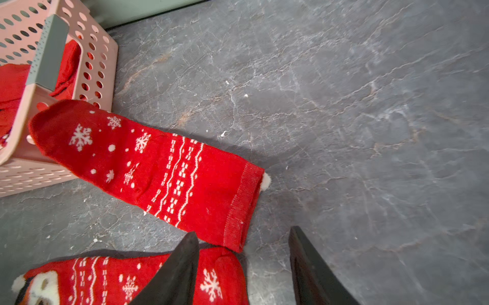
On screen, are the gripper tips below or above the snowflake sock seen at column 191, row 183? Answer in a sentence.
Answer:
The gripper tips appear below the snowflake sock seen at column 191, row 183 in the photo.
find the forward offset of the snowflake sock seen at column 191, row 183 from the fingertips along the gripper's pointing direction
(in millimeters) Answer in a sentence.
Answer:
The approach depth from the fingertips to the snowflake sock seen at column 191, row 183 is about 78 mm.
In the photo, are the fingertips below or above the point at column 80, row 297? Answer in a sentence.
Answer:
In the photo, the fingertips are above the point at column 80, row 297.
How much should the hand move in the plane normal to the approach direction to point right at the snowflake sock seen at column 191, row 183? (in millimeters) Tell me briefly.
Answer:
Move the gripper 52 mm left and 21 mm down.
